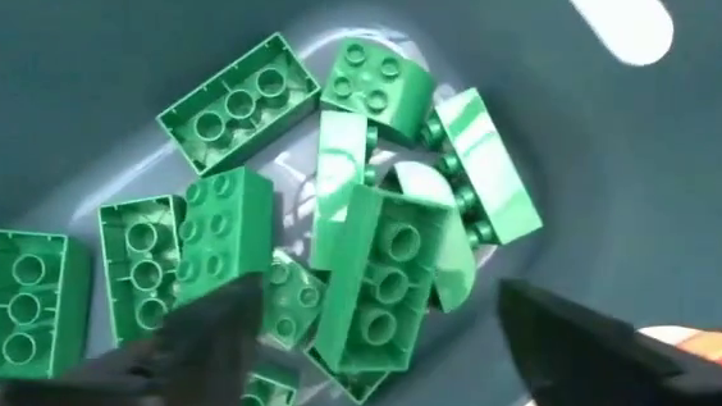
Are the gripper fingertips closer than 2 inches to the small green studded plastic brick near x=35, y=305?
Nope.
